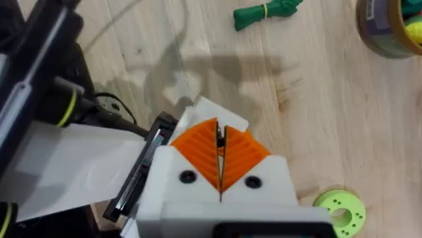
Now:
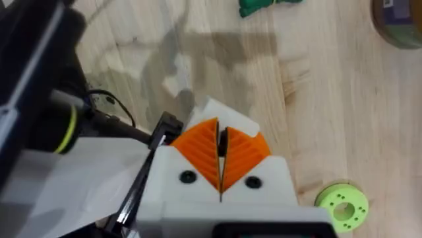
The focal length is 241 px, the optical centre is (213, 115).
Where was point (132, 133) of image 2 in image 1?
[131, 127]
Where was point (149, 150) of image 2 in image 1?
[145, 142]
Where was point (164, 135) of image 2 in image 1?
[159, 129]
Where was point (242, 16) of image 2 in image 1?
[237, 30]
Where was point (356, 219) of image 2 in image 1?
[354, 225]
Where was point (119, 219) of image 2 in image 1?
[117, 206]
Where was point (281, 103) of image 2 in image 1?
[275, 109]
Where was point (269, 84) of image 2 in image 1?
[263, 92]
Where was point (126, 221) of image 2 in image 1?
[123, 208]
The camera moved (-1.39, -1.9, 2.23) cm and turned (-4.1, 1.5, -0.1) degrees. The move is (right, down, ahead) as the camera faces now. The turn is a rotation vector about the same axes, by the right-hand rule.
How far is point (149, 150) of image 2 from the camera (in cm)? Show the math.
In image 1: (145, 142)
Lens distortion: small
Without the rotation = (145, 142) rotated by (4.1, -1.5, 0.1) degrees = (138, 125)
Disparity in y = 125 - 150 = -25 px
Pixels from centre = 125 - 115 = 10 px
Depth = (focal length * move down - pixels from centre * move ahead) / disparity = (241 * (-1.9) - 10 * 2.23) / (-25) = (-457.9 - 22.3) / (-25) = -480.2 / (-25) = 19.2 cm
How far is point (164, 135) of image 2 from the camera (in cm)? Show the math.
In image 1: (159, 129)
Lens distortion: small
Without the rotation = (159, 129) rotated by (4.1, -1.5, 0.1) degrees = (152, 112)
Disparity in y = 112 - 135 = -23 px
Pixels from centre = 112 - 115 = -3 px
Depth = (focal length * move down - pixels from centre * move ahead) / disparity = (241 * (-1.9) - (-3) * 2.23) / (-23) = (-457.9 - (-6.69)) / (-23) = -451.21 / (-23) = 19.6 cm
